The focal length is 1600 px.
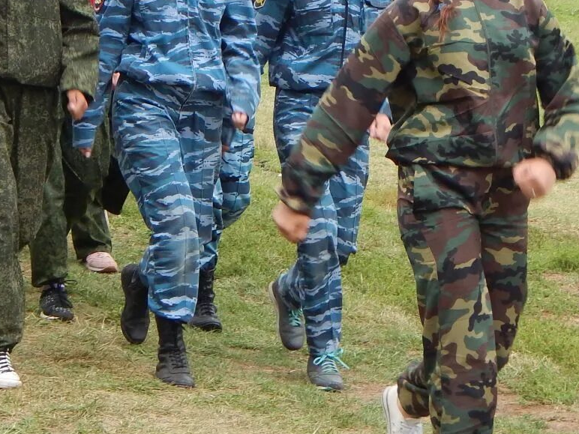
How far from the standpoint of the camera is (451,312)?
15.3ft

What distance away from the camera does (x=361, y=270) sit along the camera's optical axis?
845cm

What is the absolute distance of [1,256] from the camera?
237 inches

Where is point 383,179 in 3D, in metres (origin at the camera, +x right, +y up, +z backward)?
(0.68, 0.27, -11.49)

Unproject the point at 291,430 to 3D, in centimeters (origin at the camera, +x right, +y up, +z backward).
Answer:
(1, -76, -576)

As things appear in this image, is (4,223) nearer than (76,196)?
Yes

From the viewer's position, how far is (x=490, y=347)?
4.67 m

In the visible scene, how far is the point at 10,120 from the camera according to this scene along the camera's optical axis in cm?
601

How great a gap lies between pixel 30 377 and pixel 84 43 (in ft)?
4.30

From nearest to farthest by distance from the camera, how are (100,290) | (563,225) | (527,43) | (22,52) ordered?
(527,43)
(22,52)
(100,290)
(563,225)

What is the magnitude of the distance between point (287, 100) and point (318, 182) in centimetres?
186

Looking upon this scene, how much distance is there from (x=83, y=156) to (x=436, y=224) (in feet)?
9.93

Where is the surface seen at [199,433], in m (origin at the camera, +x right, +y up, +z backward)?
(-0.31, -0.75, -5.67)

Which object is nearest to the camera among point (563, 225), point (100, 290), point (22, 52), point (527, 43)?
point (527, 43)

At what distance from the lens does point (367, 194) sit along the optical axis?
1097 cm

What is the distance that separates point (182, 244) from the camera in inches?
243

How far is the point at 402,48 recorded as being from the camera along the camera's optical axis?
4631 mm

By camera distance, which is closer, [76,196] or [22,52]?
[22,52]

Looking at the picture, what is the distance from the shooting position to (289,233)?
4.65 m

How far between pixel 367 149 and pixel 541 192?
1.97m

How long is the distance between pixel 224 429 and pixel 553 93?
182 cm

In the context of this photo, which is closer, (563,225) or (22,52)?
(22,52)

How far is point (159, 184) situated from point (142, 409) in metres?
0.86
